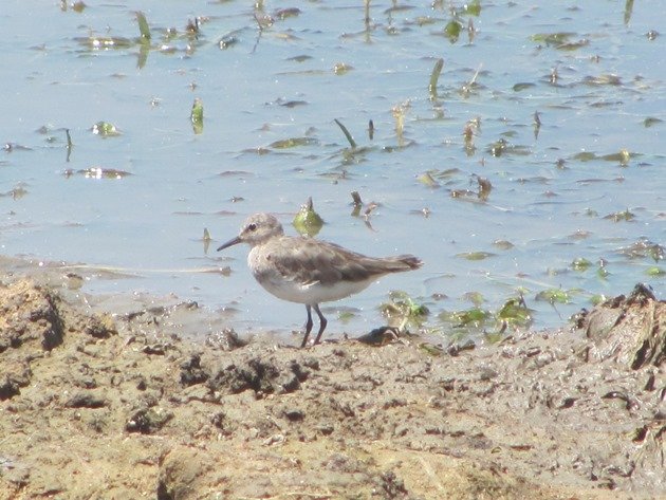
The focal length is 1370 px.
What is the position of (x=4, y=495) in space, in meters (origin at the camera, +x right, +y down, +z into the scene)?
(-1.37, 1.02, 5.70)

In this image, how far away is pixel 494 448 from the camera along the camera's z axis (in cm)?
650

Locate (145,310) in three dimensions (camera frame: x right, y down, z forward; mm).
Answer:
(-1267, 407, 9234)

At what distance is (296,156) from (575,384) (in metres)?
5.36

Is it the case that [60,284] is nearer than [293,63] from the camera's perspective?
Yes

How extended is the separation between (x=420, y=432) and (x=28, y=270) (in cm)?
431

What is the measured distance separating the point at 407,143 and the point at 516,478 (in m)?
6.61

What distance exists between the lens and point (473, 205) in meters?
11.0

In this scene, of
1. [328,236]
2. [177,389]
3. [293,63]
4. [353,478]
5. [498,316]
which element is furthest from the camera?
[293,63]

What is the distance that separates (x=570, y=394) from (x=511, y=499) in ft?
5.08

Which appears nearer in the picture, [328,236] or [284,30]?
[328,236]

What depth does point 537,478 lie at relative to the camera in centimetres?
624

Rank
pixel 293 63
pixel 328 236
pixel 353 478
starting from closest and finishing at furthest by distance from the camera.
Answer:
1. pixel 353 478
2. pixel 328 236
3. pixel 293 63

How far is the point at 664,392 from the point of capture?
7.04m

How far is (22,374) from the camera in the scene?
22.6ft

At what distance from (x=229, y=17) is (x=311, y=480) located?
36.8ft

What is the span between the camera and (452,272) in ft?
32.4

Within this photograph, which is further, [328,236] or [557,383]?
[328,236]

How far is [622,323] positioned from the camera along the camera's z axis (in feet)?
24.7

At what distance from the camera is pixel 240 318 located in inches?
366

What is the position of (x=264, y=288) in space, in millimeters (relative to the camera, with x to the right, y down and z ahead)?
(-473, 264, 9500)

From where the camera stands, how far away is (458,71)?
1395 centimetres

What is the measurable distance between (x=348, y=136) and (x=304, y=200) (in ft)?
2.91
